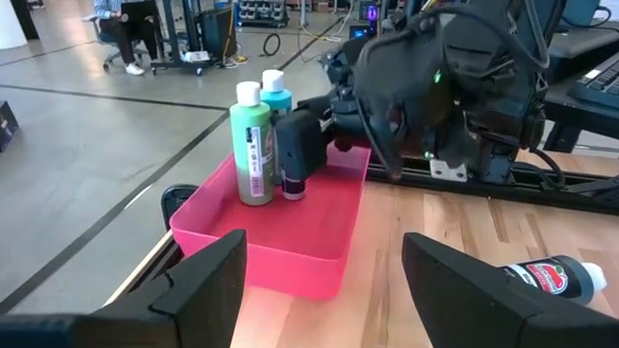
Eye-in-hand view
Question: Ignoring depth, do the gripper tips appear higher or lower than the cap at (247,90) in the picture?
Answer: Lower.

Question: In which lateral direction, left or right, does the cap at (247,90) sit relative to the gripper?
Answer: Left.

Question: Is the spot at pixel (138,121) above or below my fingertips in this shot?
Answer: Above.

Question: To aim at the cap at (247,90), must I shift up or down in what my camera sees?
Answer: Up.

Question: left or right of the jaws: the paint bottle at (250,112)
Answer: Left.

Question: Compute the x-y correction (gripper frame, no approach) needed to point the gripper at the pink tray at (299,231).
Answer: Left by 0.5 centimetres, down by 14.7 centimetres.

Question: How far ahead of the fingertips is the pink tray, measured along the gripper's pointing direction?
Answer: About 29.2 centimetres.

